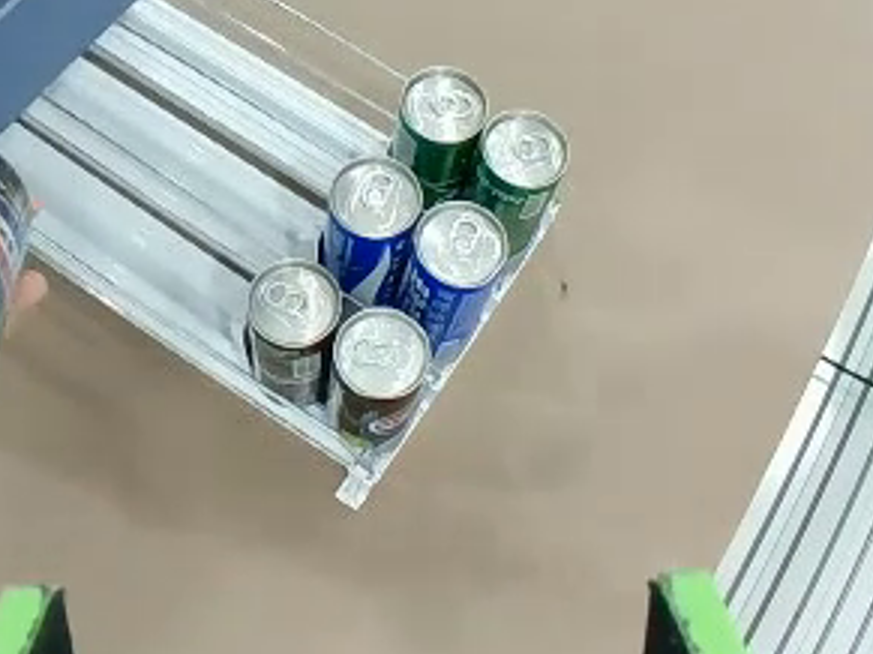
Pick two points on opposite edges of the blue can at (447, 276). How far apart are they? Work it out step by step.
Actual size ~ 4.7 cm
Edges: (412, 260), (491, 296)
Apparent size = sqrt((491 - 412)**2 + (296 - 260)**2) = 87 px
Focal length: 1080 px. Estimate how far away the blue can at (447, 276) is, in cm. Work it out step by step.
Depth = focal length * actual size / apparent size = 1080 * 4.7 / 87 = 58.3 cm
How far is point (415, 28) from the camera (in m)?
0.81
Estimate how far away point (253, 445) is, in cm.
67.4
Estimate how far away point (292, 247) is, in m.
0.72
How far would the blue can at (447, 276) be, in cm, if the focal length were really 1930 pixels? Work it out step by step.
Depth = focal length * actual size / apparent size = 1930 * 4.7 / 87 = 104.3 cm
